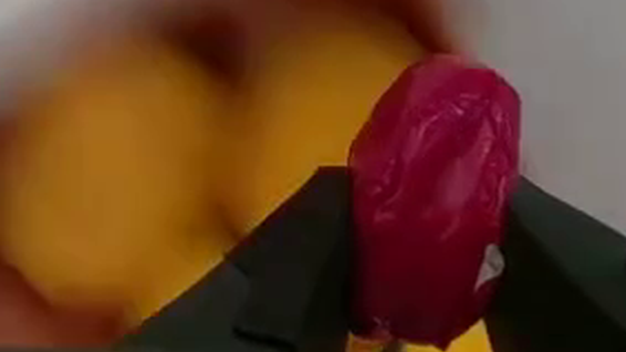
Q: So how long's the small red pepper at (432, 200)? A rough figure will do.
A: 4 cm
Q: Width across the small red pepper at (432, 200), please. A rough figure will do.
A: 2 cm
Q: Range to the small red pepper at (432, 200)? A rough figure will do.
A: 9 cm
